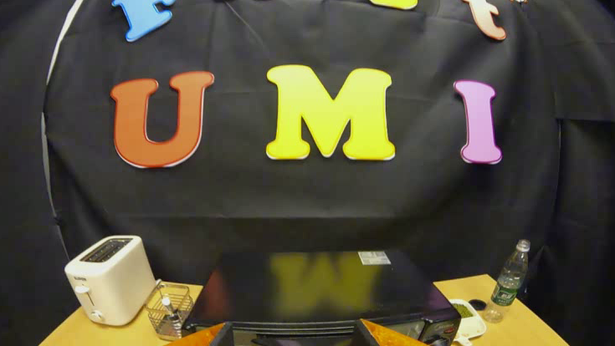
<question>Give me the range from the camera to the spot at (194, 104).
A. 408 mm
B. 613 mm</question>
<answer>B</answer>
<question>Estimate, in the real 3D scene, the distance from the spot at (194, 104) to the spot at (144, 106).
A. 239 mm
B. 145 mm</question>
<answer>B</answer>
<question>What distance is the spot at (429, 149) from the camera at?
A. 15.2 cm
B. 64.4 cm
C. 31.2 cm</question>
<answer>B</answer>
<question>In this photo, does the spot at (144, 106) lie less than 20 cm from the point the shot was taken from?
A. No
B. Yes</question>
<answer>A</answer>
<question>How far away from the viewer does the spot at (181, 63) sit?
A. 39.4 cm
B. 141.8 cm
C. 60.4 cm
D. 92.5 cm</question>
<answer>C</answer>
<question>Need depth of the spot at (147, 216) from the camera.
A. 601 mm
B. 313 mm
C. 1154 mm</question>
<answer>A</answer>
